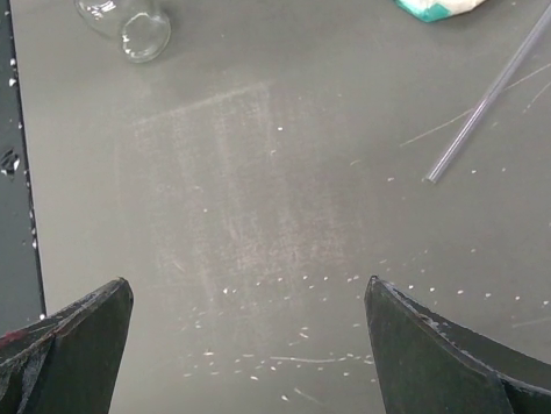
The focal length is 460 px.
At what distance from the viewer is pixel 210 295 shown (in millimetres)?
292

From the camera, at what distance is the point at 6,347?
87 millimetres

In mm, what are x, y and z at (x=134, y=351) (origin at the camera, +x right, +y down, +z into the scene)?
(-94, 96, 294)

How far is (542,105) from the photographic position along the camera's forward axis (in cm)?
27.5

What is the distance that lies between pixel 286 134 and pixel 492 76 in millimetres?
130

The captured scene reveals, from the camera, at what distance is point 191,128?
317 mm

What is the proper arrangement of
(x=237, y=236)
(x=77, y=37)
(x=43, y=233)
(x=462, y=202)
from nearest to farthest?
1. (x=462, y=202)
2. (x=237, y=236)
3. (x=43, y=233)
4. (x=77, y=37)

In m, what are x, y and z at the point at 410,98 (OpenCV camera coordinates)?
(0.084, -0.068, 0.291)

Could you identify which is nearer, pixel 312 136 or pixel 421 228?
pixel 421 228

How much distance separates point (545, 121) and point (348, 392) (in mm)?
197

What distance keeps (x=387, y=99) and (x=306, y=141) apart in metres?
0.057

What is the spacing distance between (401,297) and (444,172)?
6.74 inches

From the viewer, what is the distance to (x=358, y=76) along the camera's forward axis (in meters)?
0.300

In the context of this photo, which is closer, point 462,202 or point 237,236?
point 462,202

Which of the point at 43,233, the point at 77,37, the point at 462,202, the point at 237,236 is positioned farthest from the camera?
the point at 77,37

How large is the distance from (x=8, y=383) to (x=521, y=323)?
0.855ft

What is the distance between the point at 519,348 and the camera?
253 mm

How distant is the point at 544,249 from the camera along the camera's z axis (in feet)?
0.853

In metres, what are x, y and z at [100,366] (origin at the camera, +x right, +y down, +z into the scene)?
(-0.046, 0.042, 0.116)

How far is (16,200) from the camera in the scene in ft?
1.087

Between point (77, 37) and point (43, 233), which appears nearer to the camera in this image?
point (43, 233)

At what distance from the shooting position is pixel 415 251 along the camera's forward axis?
0.896 feet

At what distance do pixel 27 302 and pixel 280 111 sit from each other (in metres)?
0.224
